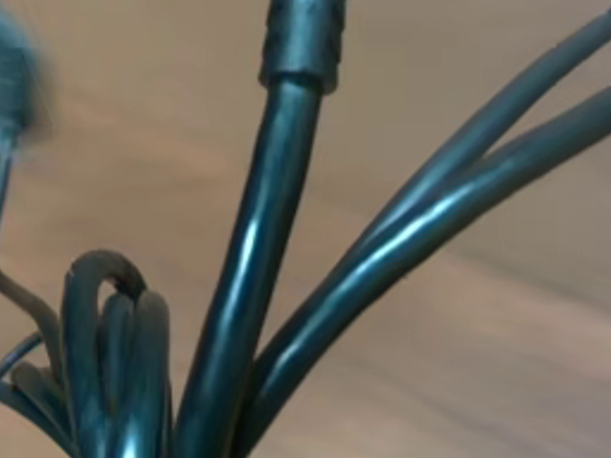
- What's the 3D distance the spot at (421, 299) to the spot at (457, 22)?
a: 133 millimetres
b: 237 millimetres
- b: 237 millimetres
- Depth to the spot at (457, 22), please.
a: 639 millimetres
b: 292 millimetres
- a: 639 millimetres
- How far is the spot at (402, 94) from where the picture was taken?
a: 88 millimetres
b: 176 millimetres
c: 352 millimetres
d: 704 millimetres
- d: 704 millimetres
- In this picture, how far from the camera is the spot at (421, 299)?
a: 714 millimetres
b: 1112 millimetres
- a: 714 millimetres
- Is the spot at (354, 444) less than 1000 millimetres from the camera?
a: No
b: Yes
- b: Yes
